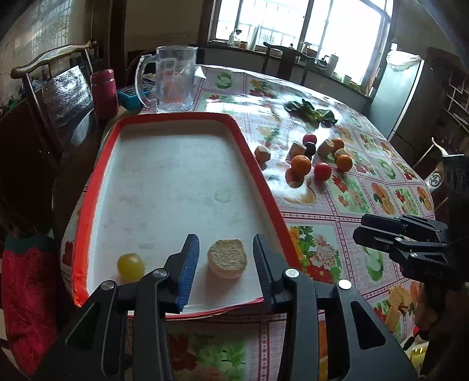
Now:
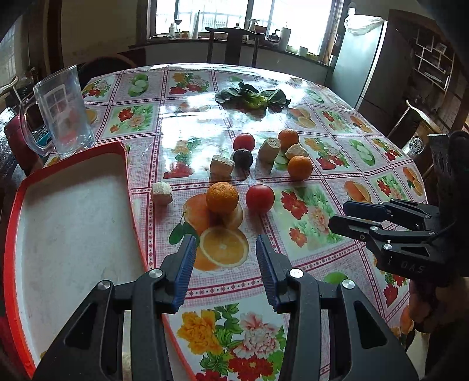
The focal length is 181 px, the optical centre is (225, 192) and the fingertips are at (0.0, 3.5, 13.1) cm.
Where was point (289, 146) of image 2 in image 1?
[337, 149]
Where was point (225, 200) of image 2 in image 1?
[305, 165]
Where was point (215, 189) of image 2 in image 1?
[299, 157]
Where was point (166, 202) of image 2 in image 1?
[265, 159]
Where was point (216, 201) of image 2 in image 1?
[299, 165]
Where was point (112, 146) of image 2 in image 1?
[219, 116]
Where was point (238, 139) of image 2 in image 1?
[306, 136]
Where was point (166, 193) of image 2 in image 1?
[268, 153]
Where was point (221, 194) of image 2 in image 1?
[303, 161]
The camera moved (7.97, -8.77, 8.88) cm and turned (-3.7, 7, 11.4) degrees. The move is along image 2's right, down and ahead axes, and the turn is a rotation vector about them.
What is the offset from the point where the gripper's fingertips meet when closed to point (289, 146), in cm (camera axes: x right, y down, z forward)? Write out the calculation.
Match in image 1: (337, 149)
Lens distortion: too large to triangulate
Depth ≈ 27.1 cm
Right of the camera ≈ 10.2 cm
Down from the camera ≈ -7.5 cm
Offset = (right, down, depth) - fingertips = (10.2, -7.5, 27.1) - (0.0, 3.5, 13.1) = (10.2, -11.0, 14.0) cm
Would the fingertips close on that exact spot? no
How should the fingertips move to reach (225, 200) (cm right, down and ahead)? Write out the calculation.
Match in image 1: (305, 165)
Lens distortion: too large to triangulate
Depth ≈ 17.9 cm
Right of the camera = (x - centre x) · depth / focal length = (225 - 225) · 17.9 / 181 = 0.0 cm
Down from the camera = (y - centre y) · depth / focal length = (200 - 192) · 17.9 / 181 = 0.8 cm
Offset = (right, down, depth) - fingertips = (0.0, 0.8, 17.9) - (0.0, 3.5, 13.1) = (0.0, -2.7, 4.8) cm
Would the fingertips close on that exact spot? no
